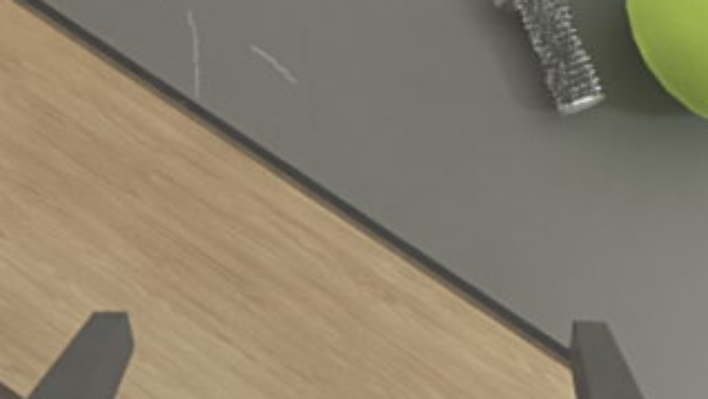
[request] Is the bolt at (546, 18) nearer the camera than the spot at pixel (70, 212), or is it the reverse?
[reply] the bolt at (546, 18)
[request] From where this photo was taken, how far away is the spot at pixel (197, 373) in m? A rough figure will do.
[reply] ~1.00m
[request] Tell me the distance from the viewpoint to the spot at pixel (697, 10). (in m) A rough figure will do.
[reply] ~0.13m
